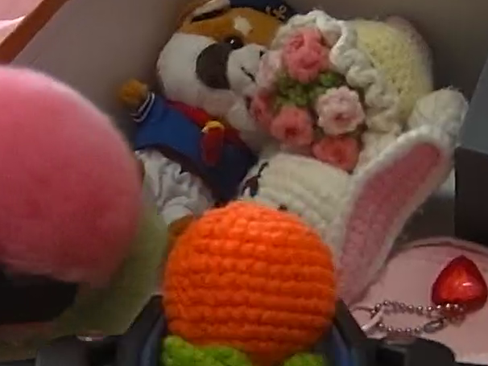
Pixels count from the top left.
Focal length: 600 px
Question: A rope from the camera is just long enough to reach the plush dog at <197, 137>. Would it reach the orange crochet fruit at <250, 285> too?
Answer: Yes.

Question: If you crop this photo from the bottom edge upward, is the plush dog the last of the two to be cut away, compared with the orange crochet fruit at <250, 285>?
Answer: Yes.

